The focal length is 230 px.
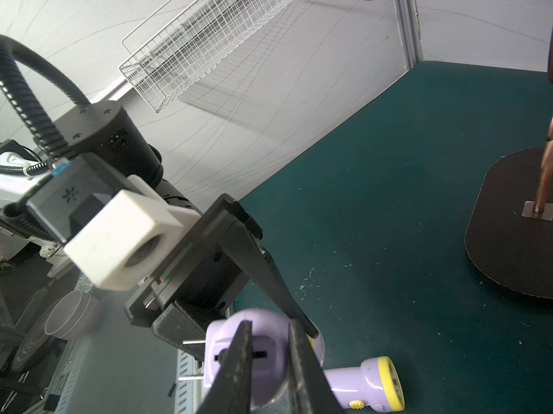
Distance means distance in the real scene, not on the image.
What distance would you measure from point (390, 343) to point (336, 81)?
588 millimetres

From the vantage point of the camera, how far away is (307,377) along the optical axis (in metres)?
0.068

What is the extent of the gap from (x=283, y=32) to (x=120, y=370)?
2.663 ft

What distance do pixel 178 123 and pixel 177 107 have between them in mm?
36

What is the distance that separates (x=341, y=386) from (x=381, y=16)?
74.7 centimetres

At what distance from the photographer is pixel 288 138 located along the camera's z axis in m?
0.680

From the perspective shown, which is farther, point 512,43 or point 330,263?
point 512,43

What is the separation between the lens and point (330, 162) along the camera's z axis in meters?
0.606

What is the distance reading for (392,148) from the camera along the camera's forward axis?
533mm

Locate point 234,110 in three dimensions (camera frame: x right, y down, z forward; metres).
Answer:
(-0.109, -0.236, 0.601)

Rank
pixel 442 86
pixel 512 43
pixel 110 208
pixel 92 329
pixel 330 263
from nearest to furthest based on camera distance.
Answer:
pixel 110 208 → pixel 330 263 → pixel 512 43 → pixel 442 86 → pixel 92 329

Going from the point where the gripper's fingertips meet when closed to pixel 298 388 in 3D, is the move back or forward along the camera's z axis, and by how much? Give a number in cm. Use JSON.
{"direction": "back", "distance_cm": 2.8}

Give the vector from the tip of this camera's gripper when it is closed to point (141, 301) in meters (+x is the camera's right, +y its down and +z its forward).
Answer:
(-0.081, 0.007, 0.048)

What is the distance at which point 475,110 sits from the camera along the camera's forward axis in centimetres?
48.3

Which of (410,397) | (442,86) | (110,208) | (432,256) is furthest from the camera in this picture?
(442,86)

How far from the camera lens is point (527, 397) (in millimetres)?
235

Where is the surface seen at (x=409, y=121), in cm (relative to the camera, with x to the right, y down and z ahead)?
(31.1, -18.7, 55.7)

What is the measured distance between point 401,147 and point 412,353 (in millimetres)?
382

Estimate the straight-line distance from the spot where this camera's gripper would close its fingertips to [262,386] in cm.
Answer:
1.6

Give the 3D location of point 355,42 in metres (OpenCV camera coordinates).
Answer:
(0.204, -0.400, 0.607)

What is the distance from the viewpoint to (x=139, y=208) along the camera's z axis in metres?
0.086

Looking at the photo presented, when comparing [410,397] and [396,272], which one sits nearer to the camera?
[410,397]

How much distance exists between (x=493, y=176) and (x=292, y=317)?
40.7 cm

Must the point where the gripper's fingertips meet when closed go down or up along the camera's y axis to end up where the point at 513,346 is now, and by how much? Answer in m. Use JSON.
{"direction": "down", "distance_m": 0.090}

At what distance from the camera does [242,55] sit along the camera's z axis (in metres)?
0.547

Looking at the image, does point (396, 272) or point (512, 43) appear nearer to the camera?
point (396, 272)

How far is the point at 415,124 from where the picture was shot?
54.4 centimetres
